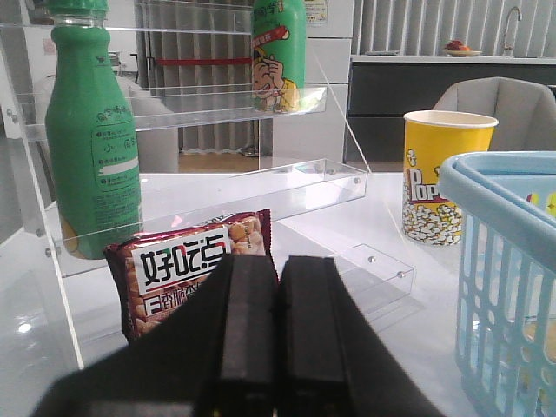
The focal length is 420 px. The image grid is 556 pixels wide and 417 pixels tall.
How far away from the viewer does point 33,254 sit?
575 mm

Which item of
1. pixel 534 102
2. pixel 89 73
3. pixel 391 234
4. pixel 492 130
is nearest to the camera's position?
pixel 89 73

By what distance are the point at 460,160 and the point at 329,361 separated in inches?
11.40

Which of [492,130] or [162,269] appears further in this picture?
[492,130]

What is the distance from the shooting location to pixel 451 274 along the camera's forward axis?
54.0cm

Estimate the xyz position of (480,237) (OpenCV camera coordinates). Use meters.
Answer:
(0.147, 0.035, 0.312)

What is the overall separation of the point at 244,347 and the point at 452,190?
0.254 m

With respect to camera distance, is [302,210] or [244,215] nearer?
[244,215]

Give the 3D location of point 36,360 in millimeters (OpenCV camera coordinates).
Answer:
(-216, 153, 384)

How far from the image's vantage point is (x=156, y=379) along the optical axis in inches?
2.48

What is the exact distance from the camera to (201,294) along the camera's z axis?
0.306 feet

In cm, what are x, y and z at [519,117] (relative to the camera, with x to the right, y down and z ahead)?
(89.5, -26.7, 160.0)

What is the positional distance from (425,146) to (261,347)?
1.762 feet

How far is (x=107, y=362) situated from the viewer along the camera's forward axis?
0.066 meters

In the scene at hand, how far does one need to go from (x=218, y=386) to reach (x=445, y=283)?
0.501 metres

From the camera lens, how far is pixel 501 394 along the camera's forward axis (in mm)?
293

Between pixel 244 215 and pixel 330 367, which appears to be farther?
pixel 244 215

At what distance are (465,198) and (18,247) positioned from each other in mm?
580

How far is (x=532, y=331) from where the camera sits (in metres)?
0.254

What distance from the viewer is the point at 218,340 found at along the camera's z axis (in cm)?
7.7

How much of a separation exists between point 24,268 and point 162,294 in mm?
315

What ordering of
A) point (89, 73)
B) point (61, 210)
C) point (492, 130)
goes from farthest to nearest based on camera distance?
point (492, 130), point (61, 210), point (89, 73)

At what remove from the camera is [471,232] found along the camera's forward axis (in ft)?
1.018
